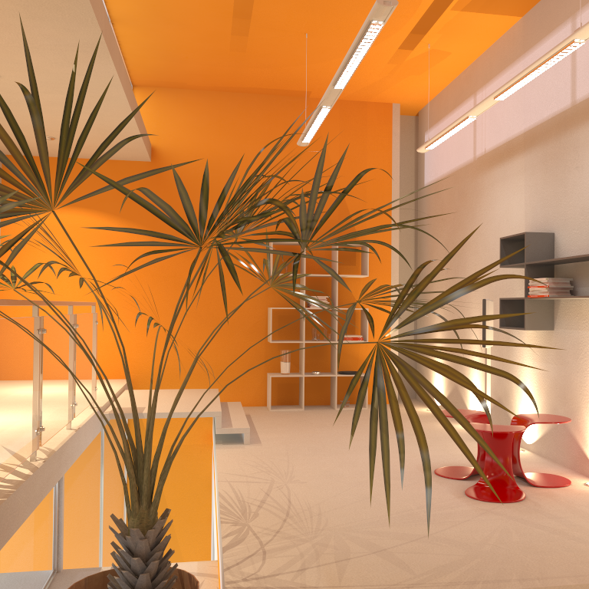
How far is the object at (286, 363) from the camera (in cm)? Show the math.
Endpoints: (285, 350), (285, 373)
True size ~ 28.8 cm
Size in the image = 373 - 350 = 23 px
Focal length ~ 680 px
Depth = focal length * true size / size in the image = 680 * 28.8 / 23 = 851.5 cm
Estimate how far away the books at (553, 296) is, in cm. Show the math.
Endpoints: (527, 296), (573, 295)
True size ~ 35.9 cm
Size in the image = sqrt((573 - 527)**2 + (296 - 295)**2) = 46 px
Depth = focal length * true size / size in the image = 680 * 35.9 / 46 = 530.7 cm
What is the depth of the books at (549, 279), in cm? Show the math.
Endpoints: (534, 280), (572, 279)
True size ~ 29.3 cm
Size in the image = sqrt((572 - 534)**2 + (280 - 279)**2) = 38 px
Depth = focal length * true size / size in the image = 680 * 29.3 / 38 = 524.3 cm
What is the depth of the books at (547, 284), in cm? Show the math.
Endpoints: (528, 284), (570, 285)
True size ~ 32.2 cm
Size in the image = sqrt((570 - 528)**2 + (285 - 284)**2) = 42 px
Depth = focal length * true size / size in the image = 680 * 32.2 / 42 = 521.3 cm
